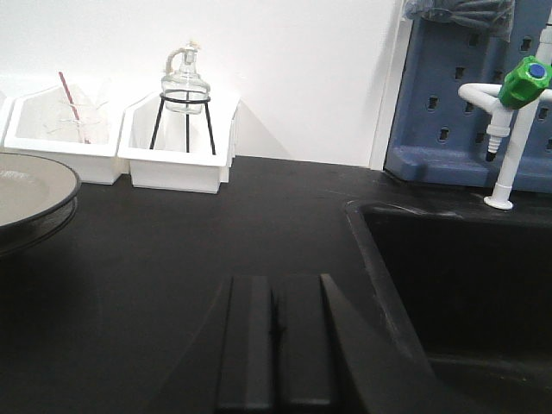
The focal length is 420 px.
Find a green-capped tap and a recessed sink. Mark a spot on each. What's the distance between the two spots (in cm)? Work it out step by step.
Green-capped tap: pixel (517, 103), depth ≈ 47.9 cm
Recessed sink: pixel (457, 285), depth ≈ 69.3 cm
Offset in the image plane ≈ 25.1 cm
Depth offset = 69.3 - 47.9 = 21.4 cm
Straight-line distance = √(offset in the image plane² + depth offset²) = √(25.1² + 21.4²) = 33.0 cm
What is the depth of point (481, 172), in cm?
73.5
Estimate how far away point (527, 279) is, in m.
0.686
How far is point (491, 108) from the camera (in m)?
0.521
